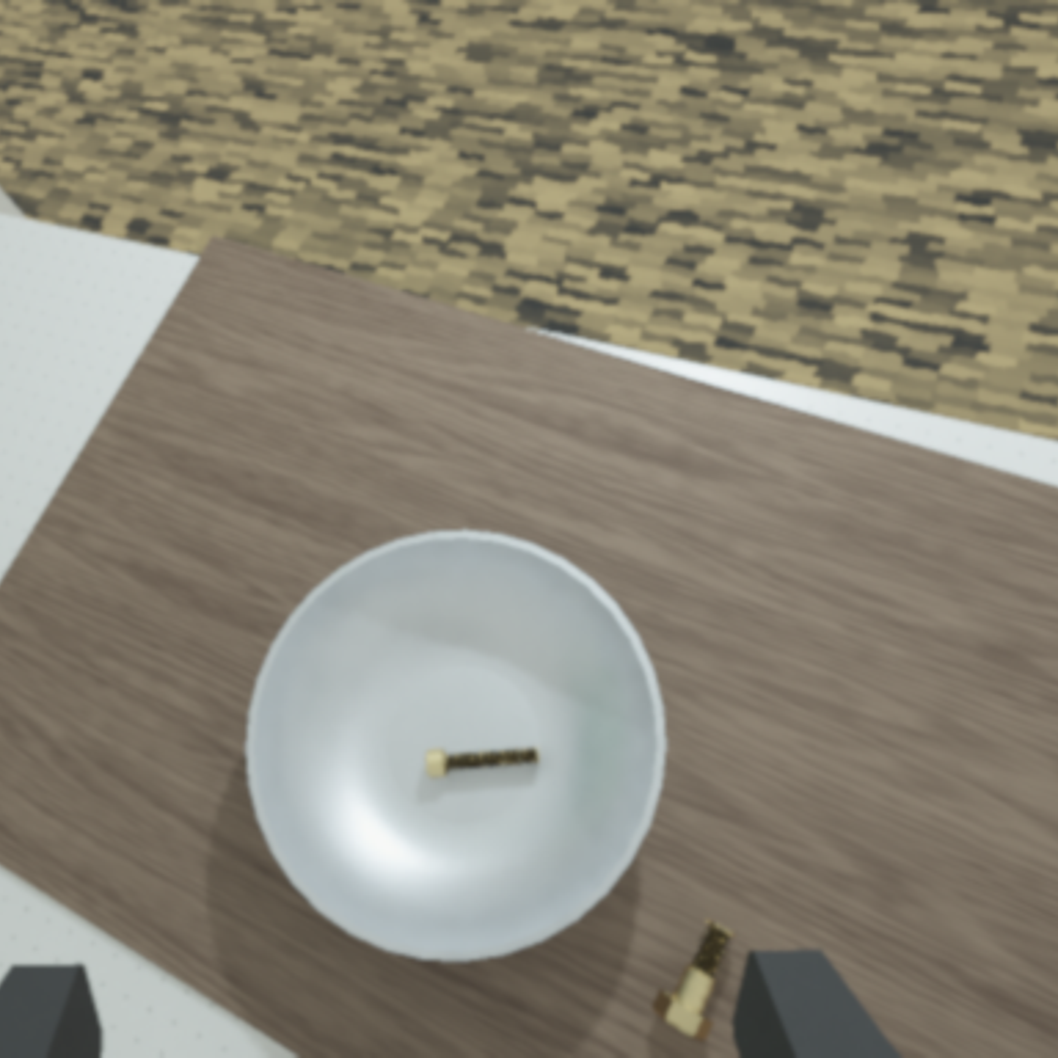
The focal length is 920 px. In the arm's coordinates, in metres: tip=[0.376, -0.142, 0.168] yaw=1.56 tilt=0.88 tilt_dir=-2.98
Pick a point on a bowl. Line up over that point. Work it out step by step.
Bowl: at (455, 684)
Going straight down, the gripper lands at: (563, 919)
Error right in the image ≈ -0.043 m
Error up in the image ≈ 0.097 m
Image right, in the arm's axes = (cos(yaw), sin(yaw)) = (cos(1.56), sin(1.56)) = (0.011, 1.000)
Image up, in the arm's axes = (-sin(yaw), cos(yaw)) = (-1.000, 0.011)
Move = error right × image right + error up × image up = -0.043 × (0.011, 1.000) + 0.097 × (-1.000, 0.011) = (-0.097, -0.042) m
Goal = tip + move = (0.376, -0.142) + (-0.097, -0.042) = (0.279, -0.184) m
Distance to move = √((-0.097)² + (-0.042)²) = 0.106 m
Lined up to begin with (within 0.02 m)? 0.106 ≥ 0.02, so no
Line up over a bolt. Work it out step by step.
Bolt: at (695, 987)
Going straight down, the gripper lands at: (563, 919)
Error right in the image ≈ 0.045 m
Error up in the image ≈ -0.026 m
Image right, in the arm's axes = (cos(yaw), sin(yaw)) = (cos(1.56), sin(1.56)) = (0.011, 1.000)
Image up, in the arm's axes = (-sin(yaw), cos(yaw)) = (-1.000, 0.011)
Move = error right × image right + error up × image up = 0.045 × (0.011, 1.000) + (-0.026) × (-1.000, 0.011) = (0.026, 0.045) m
Goal = tip + move = (0.376, -0.142) + (0.026, 0.045) = (0.402, -0.097) m
Distance to move = √(0.026² + 0.045²) = 0.052 m
Lined up to begin with (within 0.02 m)? 0.052 ≥ 0.02, so no
